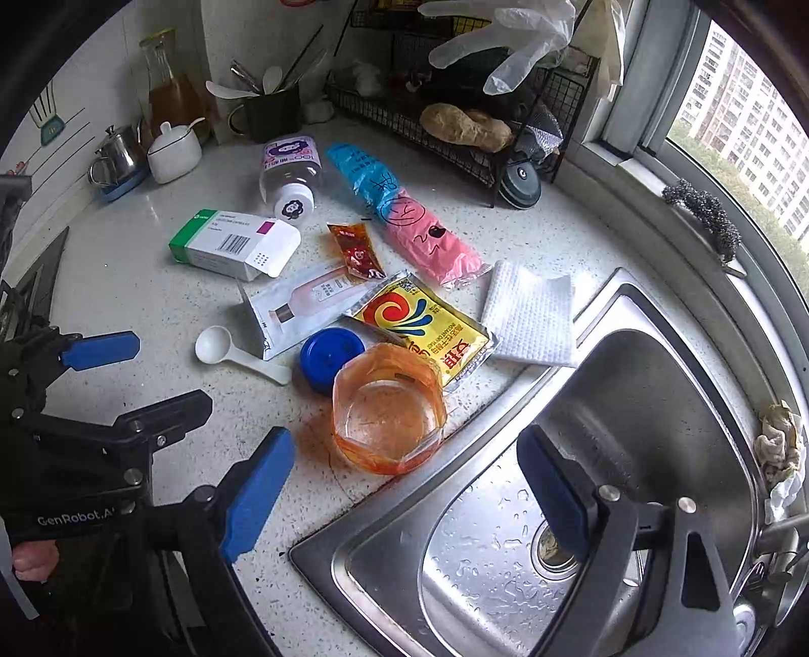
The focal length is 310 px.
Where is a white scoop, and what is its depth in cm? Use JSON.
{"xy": [215, 347], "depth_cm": 19.8}
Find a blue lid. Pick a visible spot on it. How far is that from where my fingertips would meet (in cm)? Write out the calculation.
Where the fingertips would meet: at (409, 429), depth ≈ 12.9 cm
Blue lid: at (329, 347), depth ≈ 19.5 cm
Ahead = object depth - fingertip depth = 19.5 - 12.9 = 6.6 cm
Right of the fingertips ≈ -5.1 cm
Down from the fingertips ≈ -3.4 cm
Straight-line distance = √(ahead² + right² + down²) = √(6.6² + (-5.1)² + (-3.4)²) = 9.0 cm
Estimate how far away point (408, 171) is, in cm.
33.2
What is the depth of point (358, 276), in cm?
24.4
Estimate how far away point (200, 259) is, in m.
0.231
